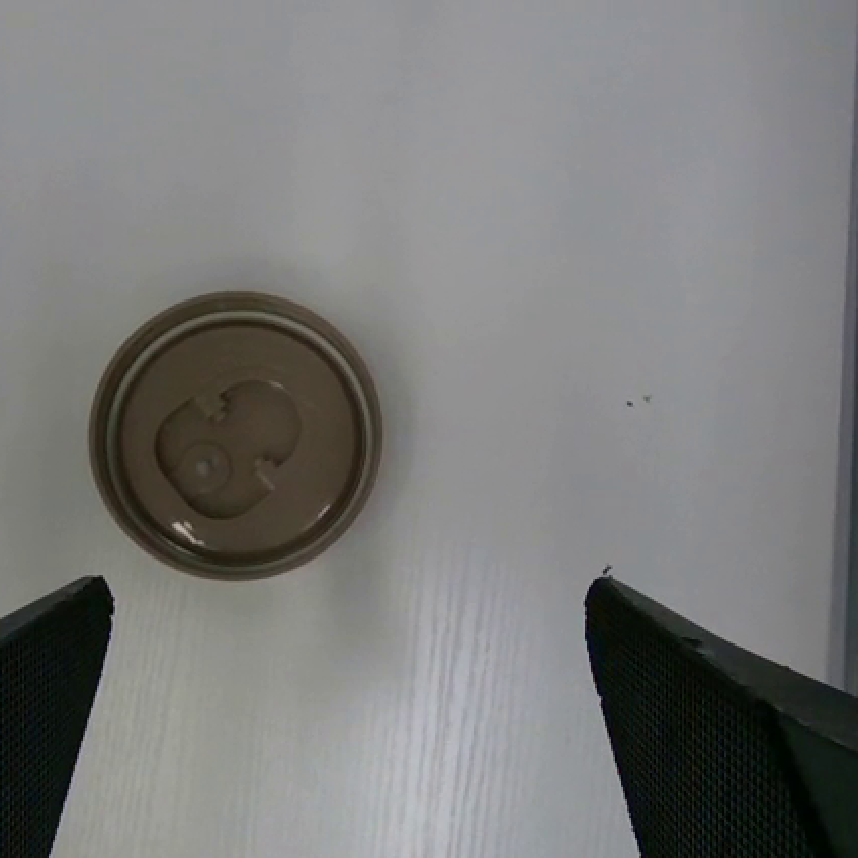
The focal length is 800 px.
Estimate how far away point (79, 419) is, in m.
0.330
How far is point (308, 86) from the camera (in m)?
0.351
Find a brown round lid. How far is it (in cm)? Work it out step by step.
Position in the image: (233, 409)
Opposite edges: (92, 436), (379, 436)
Apparent size = 379 - 92 = 287 px
Actual size ≈ 11.6 cm
Depth = focal length · actual size / apparent size = 800 · 11.6 / 287 = 32.3 cm
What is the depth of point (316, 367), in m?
0.328
